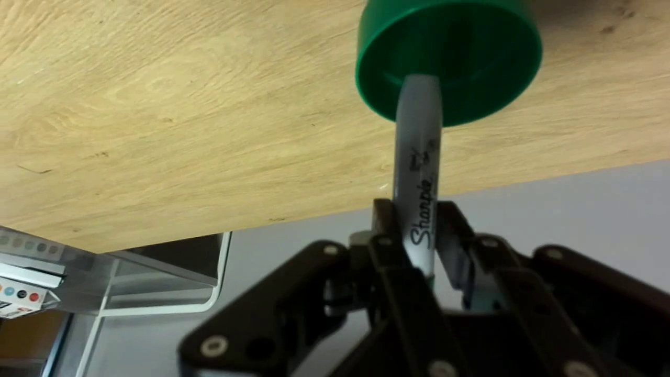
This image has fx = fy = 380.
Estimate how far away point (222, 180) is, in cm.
47.8
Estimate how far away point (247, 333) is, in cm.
8.5
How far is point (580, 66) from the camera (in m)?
0.280
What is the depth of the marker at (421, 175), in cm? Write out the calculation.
Real size ≈ 1.8 cm
Edges: (394, 174), (438, 176)
Size in the image = √((438 − 394)² + (176 − 174)²) = 44 px
Depth = focal length × real size ÷ size in the image = 380 × 1.8 ÷ 44 = 15.5 cm
